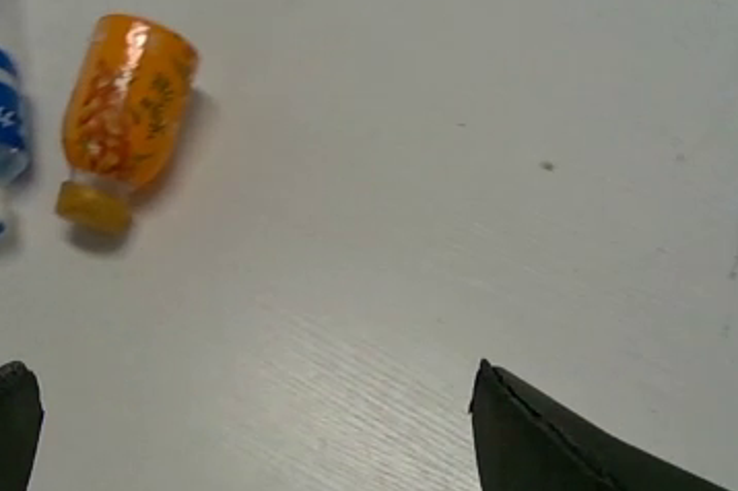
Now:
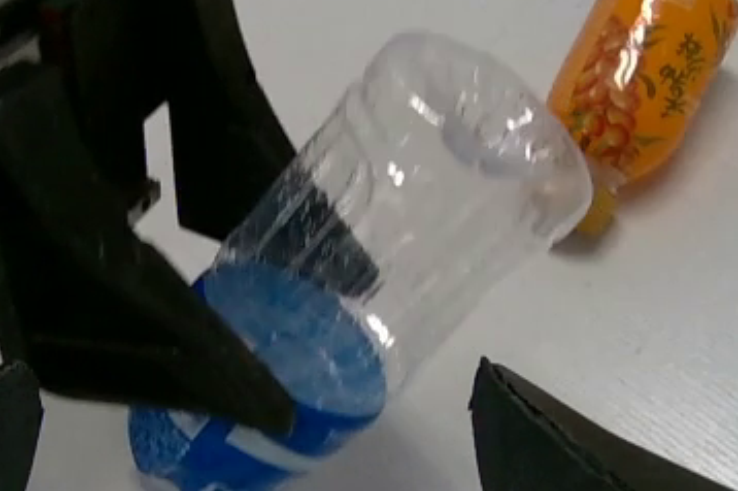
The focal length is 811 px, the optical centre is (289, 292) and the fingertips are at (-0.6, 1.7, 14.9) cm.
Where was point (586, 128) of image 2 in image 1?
[92, 152]
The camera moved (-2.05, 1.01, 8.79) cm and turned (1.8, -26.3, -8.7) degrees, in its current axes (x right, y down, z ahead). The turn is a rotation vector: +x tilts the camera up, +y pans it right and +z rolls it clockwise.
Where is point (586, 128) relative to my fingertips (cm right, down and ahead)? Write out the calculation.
Same point in image 1: (92, 152)
Lens distortion: small
Without the rotation = (92, 152) rotated by (-1.8, 26.3, 8.7) degrees = (491, 179)
Parallax in x = 491 - 586 = -95 px
Pixels from centre = 491 - 289 = 202 px
Depth = (focal length × move right - pixels from centre × move ahead) / parallax = (811 × (-2.05) - 202 × 8.79) / (-95) = (-1662.55 - 1775.58) / (-95) = -3438.13 / (-95) = 36.2 cm
Right of the camera ≈ 13.4 cm
Down from the camera ≈ -7.4 cm
From the fingertips = (right, down, depth) - fingertips = (13.4, -7.4, 36.2) - (-0.6, 1.7, 14.9) = (14.0, -9.1, 21.3) cm
Between the fingers? no
